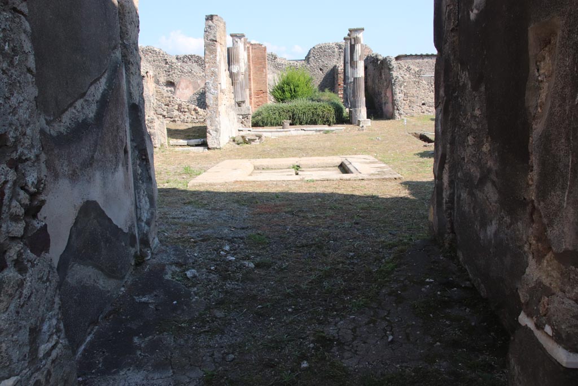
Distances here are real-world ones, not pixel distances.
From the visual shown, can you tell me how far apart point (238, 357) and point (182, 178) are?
212 inches

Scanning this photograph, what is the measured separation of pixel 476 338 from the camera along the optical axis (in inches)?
95.2

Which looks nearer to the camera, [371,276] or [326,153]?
[371,276]

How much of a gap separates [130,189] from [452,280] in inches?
83.9

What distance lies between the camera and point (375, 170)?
7266mm

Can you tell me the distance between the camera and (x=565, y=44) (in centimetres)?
142

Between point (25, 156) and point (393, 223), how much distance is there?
3341 mm

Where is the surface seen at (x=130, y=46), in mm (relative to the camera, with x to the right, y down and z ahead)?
(-1042, -966, 3271)

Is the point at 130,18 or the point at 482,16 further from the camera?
the point at 130,18

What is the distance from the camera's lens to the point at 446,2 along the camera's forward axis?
3199mm

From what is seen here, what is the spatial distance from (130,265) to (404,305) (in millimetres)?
1722

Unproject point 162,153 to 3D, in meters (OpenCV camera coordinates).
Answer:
(-2.74, -0.86, 10.78)

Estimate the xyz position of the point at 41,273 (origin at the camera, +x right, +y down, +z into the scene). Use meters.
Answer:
(-0.85, 0.28, 1.71)

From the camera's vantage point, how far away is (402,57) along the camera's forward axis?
27016 millimetres

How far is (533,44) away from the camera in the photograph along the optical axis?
6.00 ft

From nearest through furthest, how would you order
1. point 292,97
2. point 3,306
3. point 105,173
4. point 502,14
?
1. point 3,306
2. point 502,14
3. point 105,173
4. point 292,97

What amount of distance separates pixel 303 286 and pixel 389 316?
2.09 ft

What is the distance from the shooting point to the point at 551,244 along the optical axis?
1.51 meters

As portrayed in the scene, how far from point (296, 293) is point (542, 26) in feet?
6.57

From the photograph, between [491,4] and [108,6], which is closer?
[491,4]

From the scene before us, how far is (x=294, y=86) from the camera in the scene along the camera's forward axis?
20.6 meters

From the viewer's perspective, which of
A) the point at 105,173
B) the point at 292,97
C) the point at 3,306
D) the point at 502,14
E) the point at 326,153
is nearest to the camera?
the point at 3,306

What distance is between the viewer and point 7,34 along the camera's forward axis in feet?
5.00
